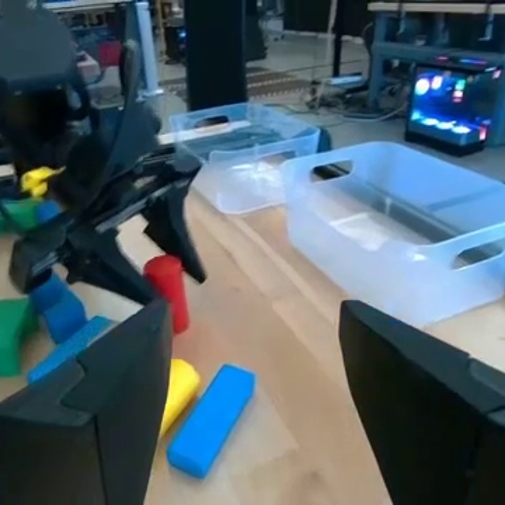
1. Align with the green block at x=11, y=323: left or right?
For the green block at x=11, y=323, it's left.
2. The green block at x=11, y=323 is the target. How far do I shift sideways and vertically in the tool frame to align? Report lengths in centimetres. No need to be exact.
In the gripper's frame, pointing the fingers straight at the green block at x=11, y=323 calls for a shift of 17 cm left and 12 cm down.
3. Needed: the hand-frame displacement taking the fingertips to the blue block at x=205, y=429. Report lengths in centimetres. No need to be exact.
The move is 1 cm left, 14 cm down and 12 cm forward.
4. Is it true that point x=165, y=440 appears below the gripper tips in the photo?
Yes.
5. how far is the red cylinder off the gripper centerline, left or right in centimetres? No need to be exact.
Around 5 cm left.
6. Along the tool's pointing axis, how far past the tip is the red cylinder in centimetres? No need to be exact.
Roughly 22 cm ahead of the tips.
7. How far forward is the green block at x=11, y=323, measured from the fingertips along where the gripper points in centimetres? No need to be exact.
Estimated 22 cm.
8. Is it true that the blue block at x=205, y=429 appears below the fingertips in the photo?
Yes.
